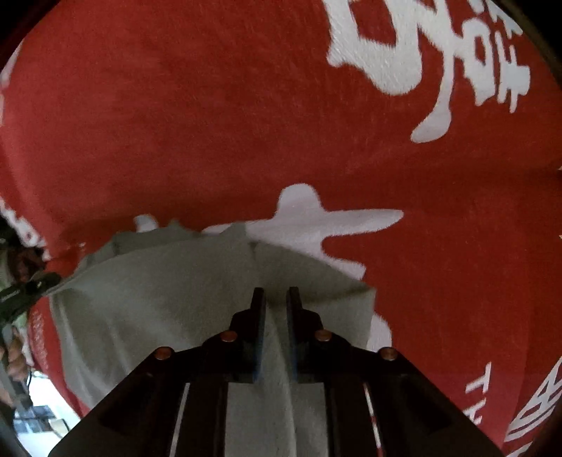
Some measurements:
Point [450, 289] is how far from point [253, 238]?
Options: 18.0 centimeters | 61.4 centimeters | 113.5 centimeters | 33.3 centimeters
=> 18.0 centimeters
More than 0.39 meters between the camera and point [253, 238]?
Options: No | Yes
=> No
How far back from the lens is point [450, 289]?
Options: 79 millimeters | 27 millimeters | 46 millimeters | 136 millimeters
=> 136 millimeters
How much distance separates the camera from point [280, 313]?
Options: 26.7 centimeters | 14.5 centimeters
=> 14.5 centimeters
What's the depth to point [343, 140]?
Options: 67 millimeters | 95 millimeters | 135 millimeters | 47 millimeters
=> 135 millimeters
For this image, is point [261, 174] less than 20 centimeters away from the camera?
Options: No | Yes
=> Yes
